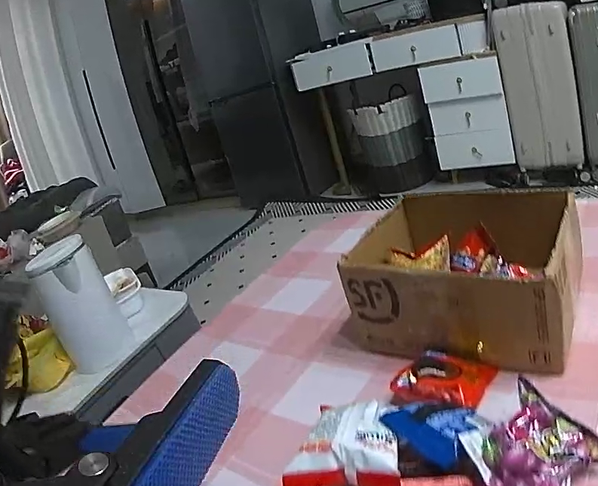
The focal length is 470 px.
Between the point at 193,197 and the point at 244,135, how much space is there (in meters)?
0.972

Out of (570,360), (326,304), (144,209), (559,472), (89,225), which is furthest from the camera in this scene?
(144,209)

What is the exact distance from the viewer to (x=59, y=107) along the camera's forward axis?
369.6 cm

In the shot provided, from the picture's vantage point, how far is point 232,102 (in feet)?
9.545

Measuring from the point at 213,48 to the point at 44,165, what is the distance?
2.029 metres

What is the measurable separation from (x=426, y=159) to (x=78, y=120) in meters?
3.184

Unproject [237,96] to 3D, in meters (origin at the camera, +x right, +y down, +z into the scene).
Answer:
(-0.428, -0.918, 2.861)

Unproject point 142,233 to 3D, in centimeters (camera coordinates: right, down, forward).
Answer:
(-130.3, -7.4, 366.2)

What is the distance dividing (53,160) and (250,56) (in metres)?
2.248

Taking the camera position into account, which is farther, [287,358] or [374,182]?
[374,182]

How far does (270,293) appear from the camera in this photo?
0.736 meters

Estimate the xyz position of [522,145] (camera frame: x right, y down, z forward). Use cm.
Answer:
(110.0, -49.7, 208.9)

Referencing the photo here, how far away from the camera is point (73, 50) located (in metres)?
3.595

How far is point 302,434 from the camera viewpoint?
1.426ft

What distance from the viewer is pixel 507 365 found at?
40.9 cm

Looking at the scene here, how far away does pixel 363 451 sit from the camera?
0.329m

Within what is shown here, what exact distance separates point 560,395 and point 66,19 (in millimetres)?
4502

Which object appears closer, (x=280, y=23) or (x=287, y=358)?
(x=287, y=358)

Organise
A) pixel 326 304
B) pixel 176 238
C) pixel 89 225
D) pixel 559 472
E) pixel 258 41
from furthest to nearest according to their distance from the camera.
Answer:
pixel 176 238, pixel 258 41, pixel 89 225, pixel 326 304, pixel 559 472

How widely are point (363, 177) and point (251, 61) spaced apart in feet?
3.283

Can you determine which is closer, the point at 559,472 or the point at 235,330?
the point at 559,472

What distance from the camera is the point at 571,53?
1.756 m

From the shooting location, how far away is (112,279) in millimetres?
1274
